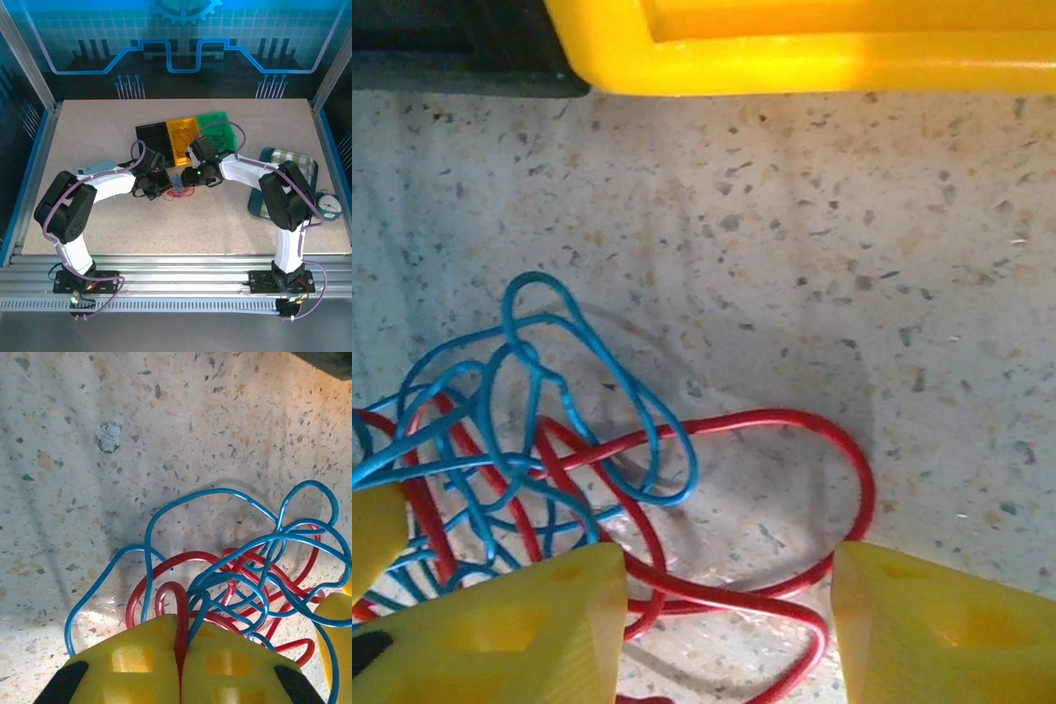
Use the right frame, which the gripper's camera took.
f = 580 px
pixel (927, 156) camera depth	0.102 m.
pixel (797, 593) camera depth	0.115 m.
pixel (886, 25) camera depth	0.071 m.
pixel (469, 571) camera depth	0.133 m.
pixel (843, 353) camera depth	0.110 m.
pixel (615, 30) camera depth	0.080 m.
